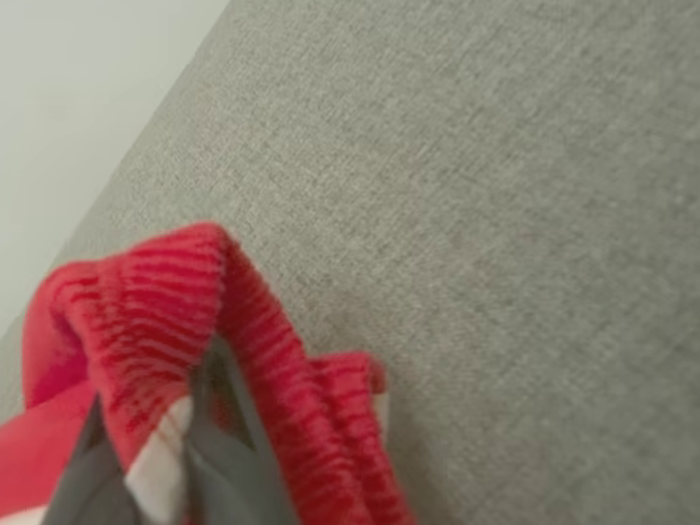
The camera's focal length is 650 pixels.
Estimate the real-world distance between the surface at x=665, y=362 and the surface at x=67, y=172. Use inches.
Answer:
The direct distance between the surface at x=665, y=362 and the surface at x=67, y=172 works out to 14.3 inches.
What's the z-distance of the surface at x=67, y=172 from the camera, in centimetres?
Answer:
From the viewpoint of this photo, the surface at x=67, y=172 is 37.7 centimetres away.
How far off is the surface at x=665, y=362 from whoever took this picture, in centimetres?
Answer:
Measured from the camera, the surface at x=665, y=362 is 8.6 centimetres away.
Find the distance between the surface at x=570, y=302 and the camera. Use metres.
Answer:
Looking through the camera, the surface at x=570, y=302 is about 0.097 metres away.
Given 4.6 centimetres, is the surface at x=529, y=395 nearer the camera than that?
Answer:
No.
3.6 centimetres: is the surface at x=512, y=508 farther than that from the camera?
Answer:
Yes.
